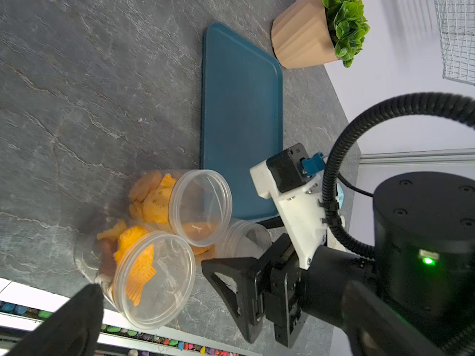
**How should the jaws travel relative to themselves to get to the blue tray at (241, 73)? Use centimetres.**
4.5 centimeters right, 2.4 centimeters up and 39.1 centimeters forward to get there.

**How far must the end effector move forward until its tips are level with the lid at (203, 184)? Use centimetres.**
It's 11.9 centimeters.

**hand lined up w/ the lid at (203, 184) to within 1 centimeter?**
No

